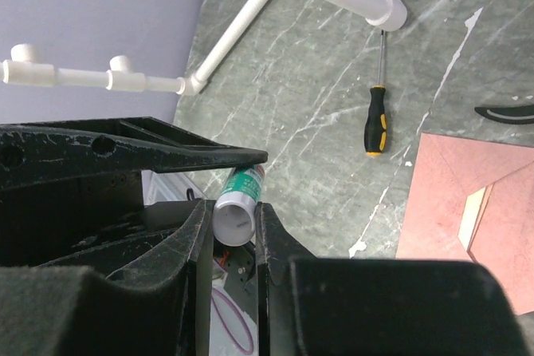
end effector lateral offset to the screwdriver: 15.4 centimeters right
remaining stroke from fingertips to the screwdriver: 22.5 centimeters
the envelope sideways correction: 25.5 centimeters right
fingers to the envelope forward along the approach axis: 12.2 centimeters
